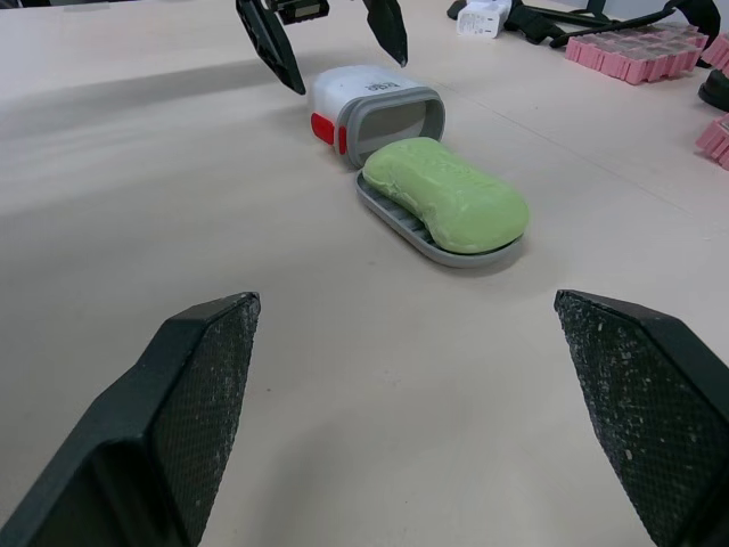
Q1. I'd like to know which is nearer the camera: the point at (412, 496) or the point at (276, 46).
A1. It looks like the point at (412, 496) is nearer.

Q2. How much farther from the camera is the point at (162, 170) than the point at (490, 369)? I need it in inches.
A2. The point at (162, 170) sits 4.1 inches further back.

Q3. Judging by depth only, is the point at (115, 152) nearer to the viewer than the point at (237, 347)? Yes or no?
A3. No

